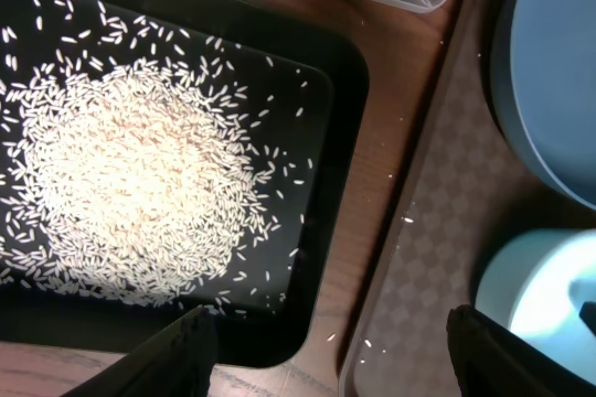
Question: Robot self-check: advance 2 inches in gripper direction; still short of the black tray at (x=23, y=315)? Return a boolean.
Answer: true

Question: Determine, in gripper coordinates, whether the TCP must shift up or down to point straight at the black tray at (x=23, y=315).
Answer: down

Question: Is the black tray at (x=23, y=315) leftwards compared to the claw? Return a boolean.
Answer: true

